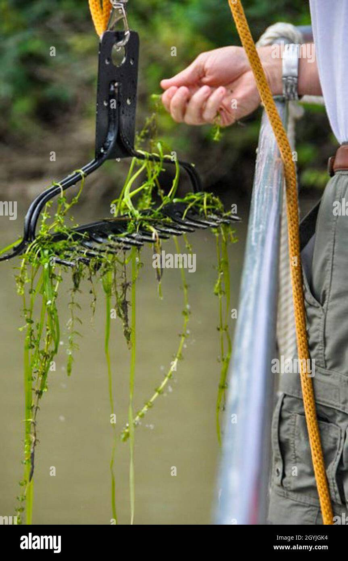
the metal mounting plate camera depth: 1.6m
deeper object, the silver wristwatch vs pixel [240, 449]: The silver wristwatch
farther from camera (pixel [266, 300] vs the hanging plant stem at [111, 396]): The hanging plant stem at [111, 396]
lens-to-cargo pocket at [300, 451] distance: 1.6m
